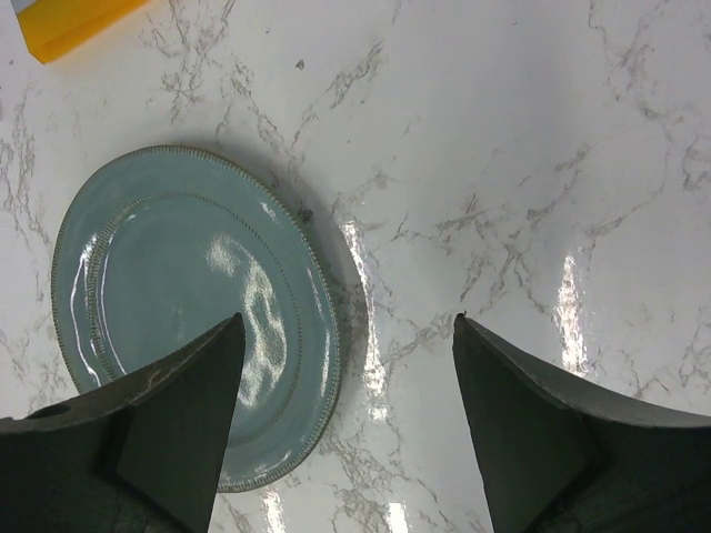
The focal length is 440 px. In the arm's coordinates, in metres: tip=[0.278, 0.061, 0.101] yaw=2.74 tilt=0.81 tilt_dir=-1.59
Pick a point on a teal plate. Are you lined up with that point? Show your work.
Teal plate: pixel (173, 243)
Where the gripper would land, going straight down: (410, 285)
Offset right in the picture ≈ -0.150 m
Offset up in the picture ≈ 0.021 m
Picture right, in the arm's axes = (cos(yaw), sin(yaw)) = (cos(2.74), sin(2.74)) = (-0.920, 0.391)
Picture up, in the arm's axes = (-sin(yaw), cos(yaw)) = (-0.391, -0.920)
Move = offset right * picture right + offset up * picture up = -0.150 * (-0.920, 0.391) + 0.021 * (-0.391, -0.920) = (0.130, -0.078) m
New position = tip + move = (0.278, 0.061) + (0.130, -0.078) = (0.408, -0.017) m
Distance to move = sqrt(0.130^2 + (-0.078)^2) = 0.152 m
Lined up (within 0.02 m)? 0.152 >= 0.02, so no
